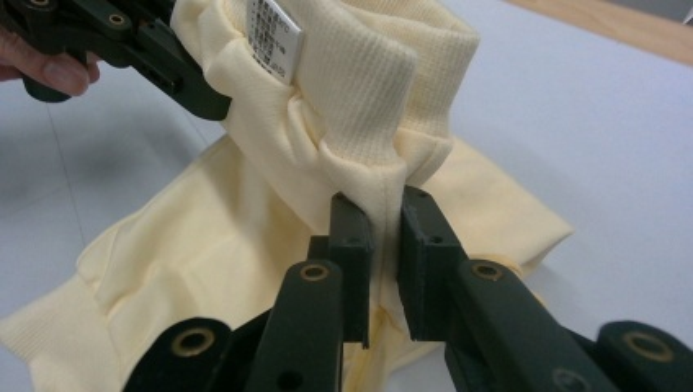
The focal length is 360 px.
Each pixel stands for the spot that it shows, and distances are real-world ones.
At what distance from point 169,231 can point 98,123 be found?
169 mm

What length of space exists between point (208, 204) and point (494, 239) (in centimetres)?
14.6

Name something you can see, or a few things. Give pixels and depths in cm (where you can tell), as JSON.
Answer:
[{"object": "white label", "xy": [272, 26]}, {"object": "collar", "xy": [393, 90], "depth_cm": 7.9}]

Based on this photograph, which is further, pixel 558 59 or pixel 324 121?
pixel 558 59

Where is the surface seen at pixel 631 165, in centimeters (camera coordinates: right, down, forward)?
(16.6, -1.7, 20.4)

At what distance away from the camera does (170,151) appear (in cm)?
25.4

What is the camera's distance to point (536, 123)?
23.4 centimetres

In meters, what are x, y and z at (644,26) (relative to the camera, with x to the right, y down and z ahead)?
(0.270, -0.153, 0.320)

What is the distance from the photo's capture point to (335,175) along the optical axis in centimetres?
9.1

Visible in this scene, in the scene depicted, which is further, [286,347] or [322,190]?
[322,190]

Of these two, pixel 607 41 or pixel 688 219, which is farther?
pixel 607 41

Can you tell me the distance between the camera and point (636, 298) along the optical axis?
0.520 feet

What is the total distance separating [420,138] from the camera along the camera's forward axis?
0.096 m

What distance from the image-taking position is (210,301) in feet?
0.523

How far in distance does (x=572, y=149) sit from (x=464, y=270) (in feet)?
0.629

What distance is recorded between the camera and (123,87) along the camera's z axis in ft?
1.019

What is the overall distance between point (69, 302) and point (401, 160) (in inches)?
6.45

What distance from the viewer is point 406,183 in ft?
0.348
